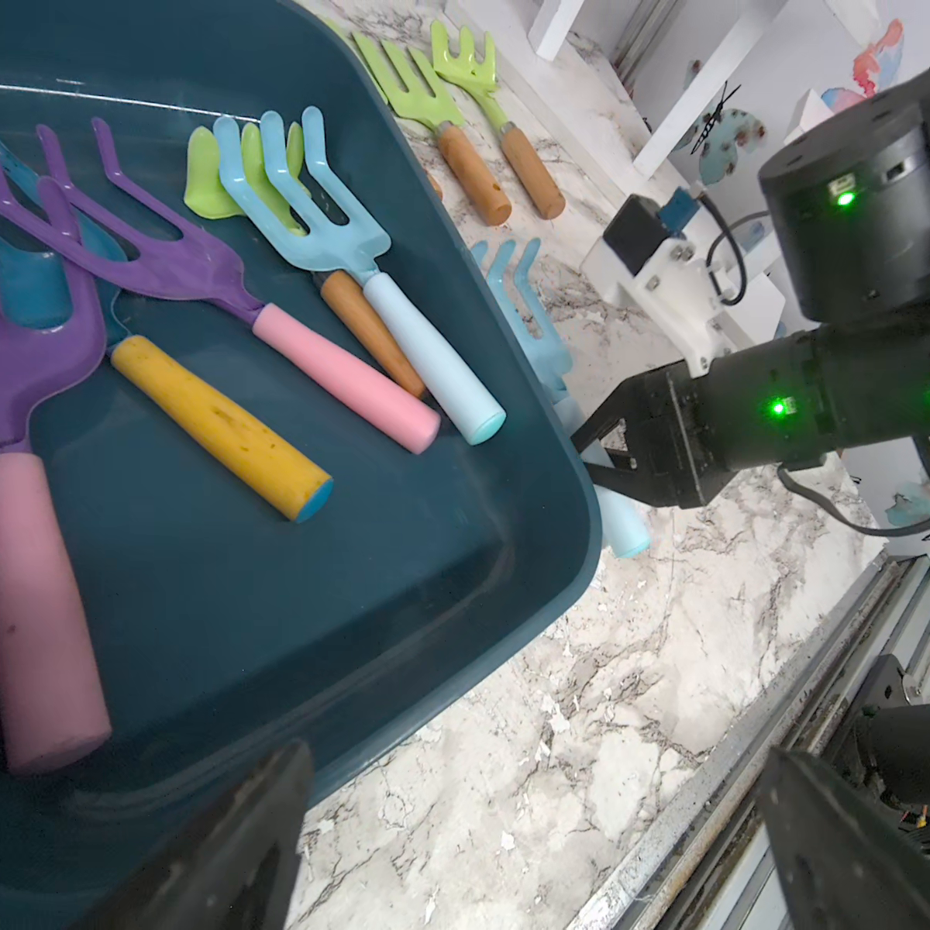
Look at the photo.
Give the lateral move that would center the gripper on the dark teal storage box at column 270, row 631. I need it in inches. Answer: 4.5 inches to the left.
How far across, left or right, is the pink handle at column 53, row 711 from the jaws (inches)? Answer: 6.0 inches to the left.
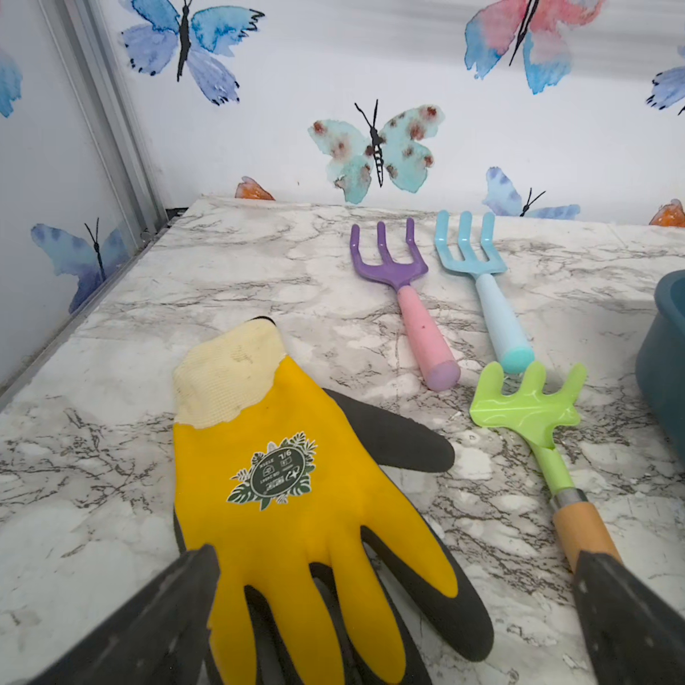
Give the lateral move that would center the gripper on the hand rake at column 508, row 336. I need it in inches. Answer: 3.3 inches to the right.
How far across, left or right, is the yellow handle from the jaws (inches)? Answer: 3.5 inches to the right.
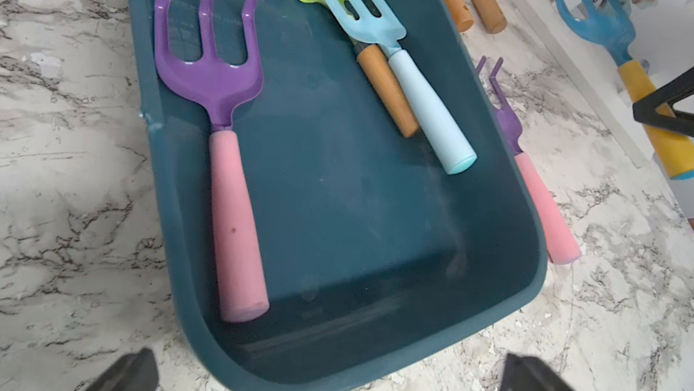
Give the lateral move that would center the gripper on the light blue handle at column 455, row 153. I need it in inches. Answer: 3.8 inches to the right.
How far across, left or right, is the yellow handle at column 676, row 150 from the jaws (inches)? Answer: 10.3 inches to the right.
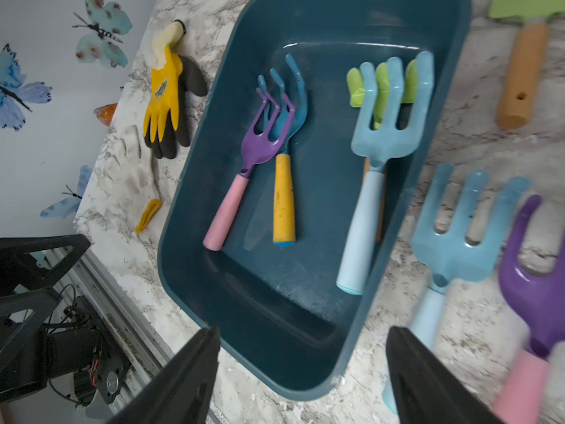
Give the lateral move that would center the gripper on the yellow glove. I need it in inches. Answer: 8.7 inches to the left.
How far across, left or right, is the purple hand fork at column 564, row 314 from the jaws (inches)? Answer: 7.7 inches to the right.
